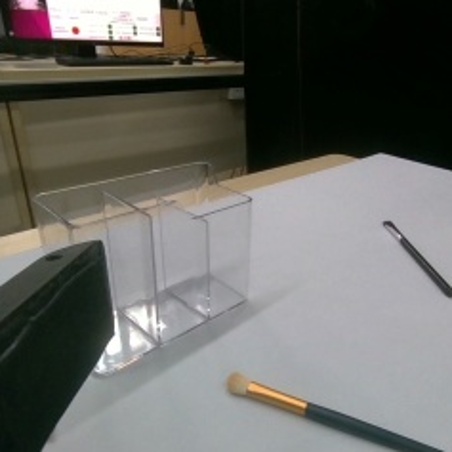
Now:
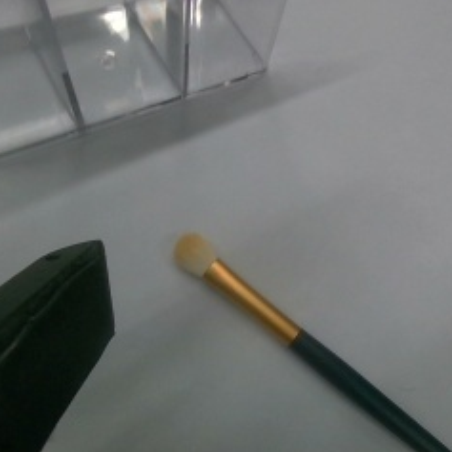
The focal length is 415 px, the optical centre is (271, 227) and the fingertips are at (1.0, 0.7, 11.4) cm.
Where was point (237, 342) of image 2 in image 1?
[272, 422]
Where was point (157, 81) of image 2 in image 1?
[193, 318]
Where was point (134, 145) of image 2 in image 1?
[188, 349]
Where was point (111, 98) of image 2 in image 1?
[172, 328]
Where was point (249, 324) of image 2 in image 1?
[277, 410]
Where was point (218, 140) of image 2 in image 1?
[232, 336]
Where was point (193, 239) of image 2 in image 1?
[235, 374]
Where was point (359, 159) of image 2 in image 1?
[312, 325]
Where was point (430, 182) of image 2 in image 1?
[356, 325]
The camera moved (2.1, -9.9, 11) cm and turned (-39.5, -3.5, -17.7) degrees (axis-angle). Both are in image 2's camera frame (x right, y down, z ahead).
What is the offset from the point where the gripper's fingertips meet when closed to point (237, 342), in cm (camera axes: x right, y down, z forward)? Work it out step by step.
Same point in image 1: (272, 422)
Lens distortion: small
Without the rotation = (272, 422) rotated by (39.5, 3.5, 17.7) degrees = (285, 121)
Parallax in y = 121 - 342 = -221 px
Pixels from centre = 121 - 227 = -106 px
Depth = (focal length * move down - pixels from centre * move ahead) / parallax = (415 * (-9.9) - (-106) * 11) / (-221) = (-4108.5 - (-1166)) / (-221) = -2942.5 / (-221) = 13.3 cm
Right of the camera = (x - centre x) * depth / focal length = (237 - 271) * 13.3 / 415 = -1.1 cm
Down from the camera = (y - centre y) * depth / focal length = (342 - 227) * 13.3 / 415 = 3.7 cm
Offset = (right, down, depth) - fingertips = (-1.1, 3.7, 13.3) - (1.0, 0.7, 11.4) = (-2.1, 3.0, 1.9) cm
If I closed now, would that point be between the fingertips? no
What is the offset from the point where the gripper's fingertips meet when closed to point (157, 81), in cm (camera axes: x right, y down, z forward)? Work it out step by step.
Same point in image 1: (193, 318)
Lens distortion: small
Without the rotation = (193, 318) rotated by (39.5, 3.5, 17.7) degrees = (235, -9)
Parallax in y = -9 - 81 = -90 px
Pixels from centre = -9 - 227 = -236 px
Depth = (focal length * move down - pixels from centre * move ahead) / parallax = (415 * (-9.9) - (-236) * 11) / (-90) = (-4108.5 - (-2596)) / (-90) = -1512.5 / (-90) = 16.8 cm
Right of the camera = (x - centre x) * depth / focal length = (157 - 271) * 16.8 / 415 = -4.6 cm
Down from the camera = (y - centre y) * depth / focal length = (81 - 227) * 16.8 / 415 = -5.9 cm
Offset = (right, down, depth) - fingertips = (-4.6, -5.9, 16.8) - (1.0, 0.7, 11.4) = (-5.6, -6.6, 5.4) cm
If I closed now, would that point be between the fingertips? no
